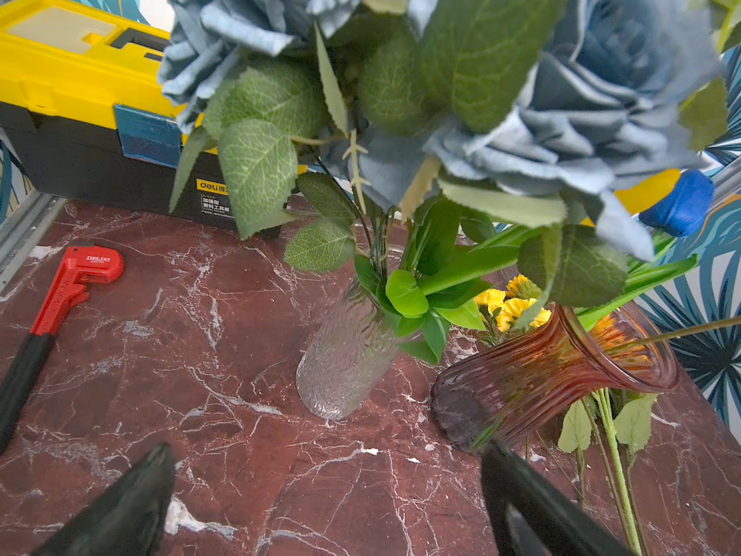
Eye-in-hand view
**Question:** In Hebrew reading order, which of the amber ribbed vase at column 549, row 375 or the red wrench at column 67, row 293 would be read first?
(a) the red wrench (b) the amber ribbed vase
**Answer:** b

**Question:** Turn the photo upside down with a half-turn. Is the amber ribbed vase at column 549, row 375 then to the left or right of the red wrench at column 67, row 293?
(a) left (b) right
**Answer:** a

